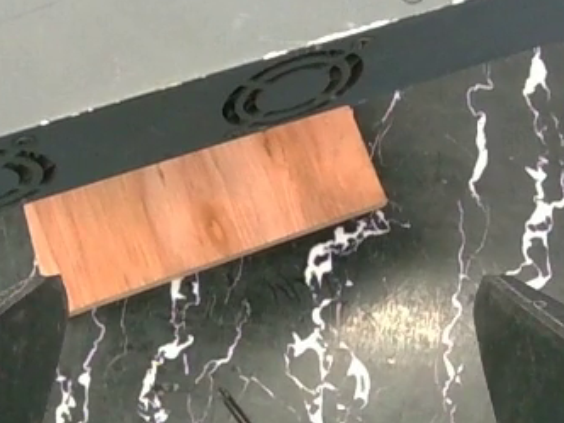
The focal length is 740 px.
Compute the depth of pixel x=85, y=381 in camera coordinates. -> 45.9 cm.
How far away does pixel x=180, y=298 sit from the point where this was shot? -> 46.9 cm.
Report the depth value at pixel x=282, y=226. -> 46.4 cm.
Let me check the distance from pixel x=104, y=400 to pixel x=0, y=111. -> 33.3 cm.
Next: pixel x=0, y=111 or pixel x=196, y=323, which is closer to the camera? -> Pixel x=0, y=111.
Can you tell how far pixel x=70, y=129 is from the camera? -> 16.3 cm.
